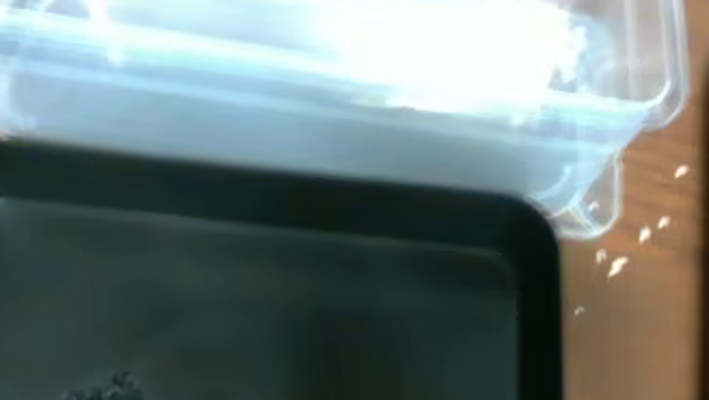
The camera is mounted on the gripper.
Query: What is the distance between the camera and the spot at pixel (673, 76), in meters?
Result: 0.248 meters
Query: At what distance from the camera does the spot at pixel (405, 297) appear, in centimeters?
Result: 31.8 centimeters
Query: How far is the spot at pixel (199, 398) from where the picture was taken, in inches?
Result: 11.7 inches
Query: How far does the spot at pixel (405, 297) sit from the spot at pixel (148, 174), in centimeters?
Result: 12.2 centimeters
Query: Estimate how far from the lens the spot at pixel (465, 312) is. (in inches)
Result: 12.4 inches
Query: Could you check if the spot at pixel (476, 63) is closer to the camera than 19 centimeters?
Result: Nope
